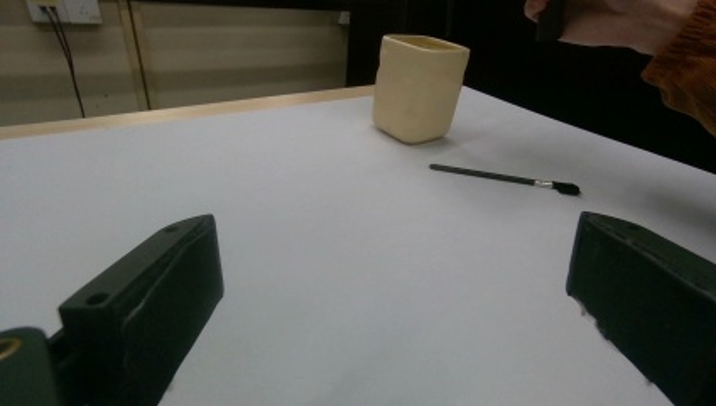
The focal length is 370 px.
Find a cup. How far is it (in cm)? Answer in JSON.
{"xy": [424, 61], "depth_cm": 38.3}
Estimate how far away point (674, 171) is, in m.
0.48
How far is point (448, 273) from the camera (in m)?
0.26
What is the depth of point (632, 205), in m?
0.38
